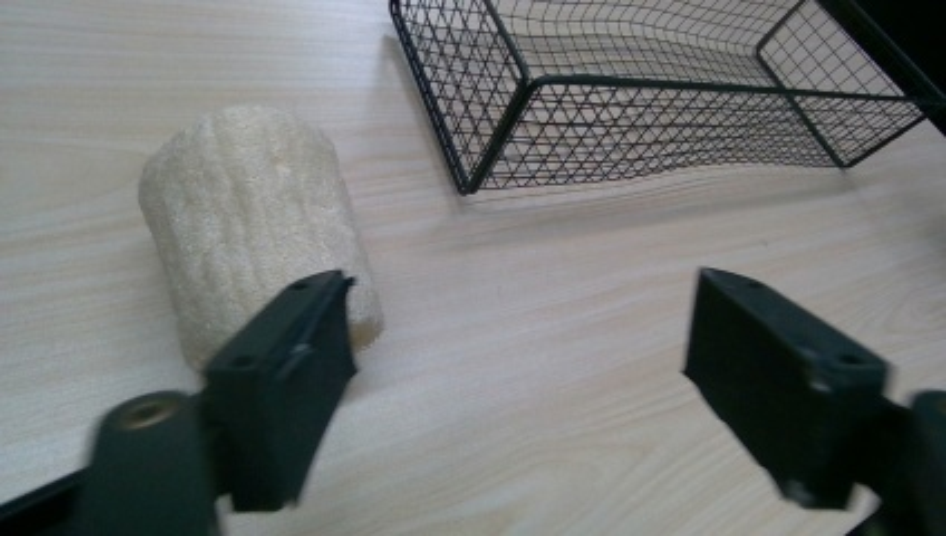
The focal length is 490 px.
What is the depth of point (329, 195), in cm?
16.2
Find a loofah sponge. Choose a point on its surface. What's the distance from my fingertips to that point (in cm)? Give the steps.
Where the fingertips would meet: pixel (514, 300), depth ≈ 11.4 cm
Loofah sponge: pixel (244, 204), depth ≈ 14.2 cm
Forward = object depth - fingertip depth = 14.2 - 11.4 = 2.8 cm
Right of the fingertips ≈ -7.7 cm
Down from the fingertips ≈ -2.6 cm
Straight-line distance = √(forward² + right² + down²) = √(2.8² + (-7.7)² + (-2.6)²) = 8.6 cm
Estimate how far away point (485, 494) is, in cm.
18.5
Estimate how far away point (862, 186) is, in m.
0.41
